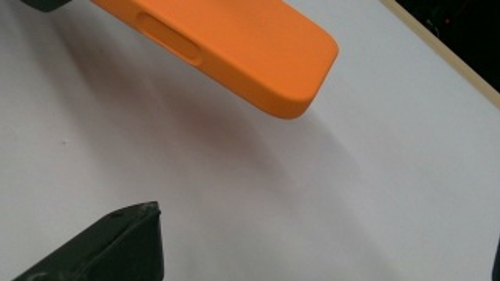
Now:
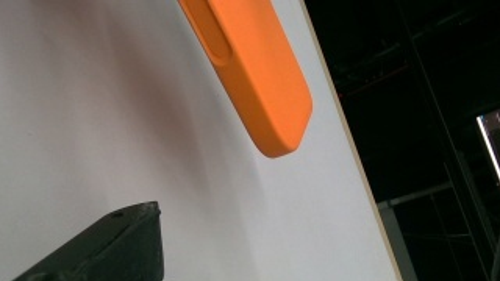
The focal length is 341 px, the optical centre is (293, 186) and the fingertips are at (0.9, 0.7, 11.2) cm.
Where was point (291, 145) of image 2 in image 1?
[302, 97]
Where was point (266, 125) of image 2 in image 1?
[265, 92]
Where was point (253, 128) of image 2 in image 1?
[256, 100]
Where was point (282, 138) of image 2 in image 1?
[285, 95]
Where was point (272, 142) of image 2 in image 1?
[280, 104]
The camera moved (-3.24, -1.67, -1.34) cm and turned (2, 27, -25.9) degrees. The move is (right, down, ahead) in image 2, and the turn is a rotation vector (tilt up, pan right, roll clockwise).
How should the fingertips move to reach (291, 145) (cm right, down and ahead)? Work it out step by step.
In image 1: (302, 97)
Lens distortion: small
Without the rotation = (302, 97) rotated by (-2, -27, 25.9) degrees = (178, 79)
Parallax in x = 178 - 291 = -113 px
Pixels from centre = 178 - 293 = -115 px
Depth = (focal length × move right - pixels from centre × move ahead) / parallax = (341 × (-3.24) - (-115) × (-1.34)) / (-113) = (-1104.84 - 154.1) / (-113) = -1258.94 / (-113) = 11.1 cm
Right of the camera = (x - centre x) × depth / focal length = (291 - 293) × 11.1 / 341 = -0.1 cm
Down from the camera = (y - centre y) × depth / focal length = (145 - 186) × 11.1 / 341 = -1.3 cm
From the fingertips = (right, down, depth) - fingertips = (-0.1, -1.3, 11.1) - (0.9, 0.7, 11.2) = (-1.0, -2.0, -0.1) cm
If I closed now, would that point be between the fingertips? no
